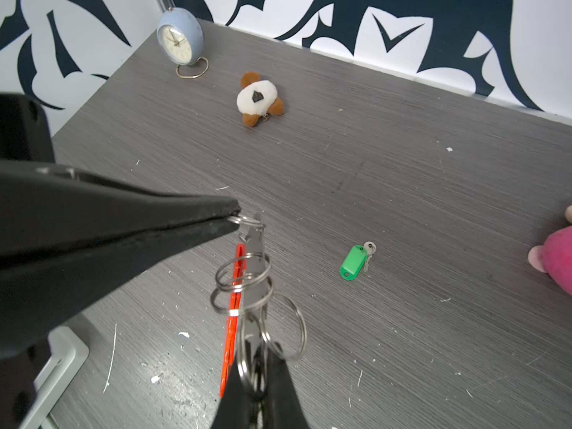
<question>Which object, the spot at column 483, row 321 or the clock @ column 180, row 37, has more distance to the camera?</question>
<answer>the clock @ column 180, row 37</answer>
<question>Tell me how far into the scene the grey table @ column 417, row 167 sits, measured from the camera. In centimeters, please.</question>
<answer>38.5 centimeters</answer>
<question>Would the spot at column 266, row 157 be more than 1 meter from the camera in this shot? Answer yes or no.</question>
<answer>no</answer>
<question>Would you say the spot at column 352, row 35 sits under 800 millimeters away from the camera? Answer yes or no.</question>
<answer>yes</answer>
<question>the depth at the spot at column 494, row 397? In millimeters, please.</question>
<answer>273 millimeters</answer>
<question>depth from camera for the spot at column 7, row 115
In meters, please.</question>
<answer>0.081 meters</answer>
